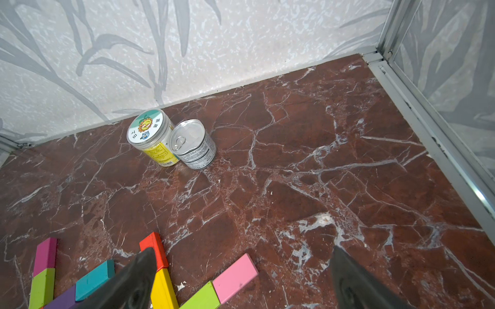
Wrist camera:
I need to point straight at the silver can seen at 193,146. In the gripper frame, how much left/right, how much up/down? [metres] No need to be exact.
0.09 m left, 0.04 m down
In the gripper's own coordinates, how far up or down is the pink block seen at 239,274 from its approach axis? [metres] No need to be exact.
0.16 m down
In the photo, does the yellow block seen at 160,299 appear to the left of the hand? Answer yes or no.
yes
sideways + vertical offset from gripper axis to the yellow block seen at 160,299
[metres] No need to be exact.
0.12 m left, 0.20 m down
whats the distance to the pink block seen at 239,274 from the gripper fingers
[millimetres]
183 mm
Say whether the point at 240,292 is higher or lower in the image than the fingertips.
lower
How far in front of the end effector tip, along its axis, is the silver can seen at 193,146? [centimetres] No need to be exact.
22 cm
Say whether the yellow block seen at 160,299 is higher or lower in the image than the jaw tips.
lower
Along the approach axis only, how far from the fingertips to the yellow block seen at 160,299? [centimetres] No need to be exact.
8 cm
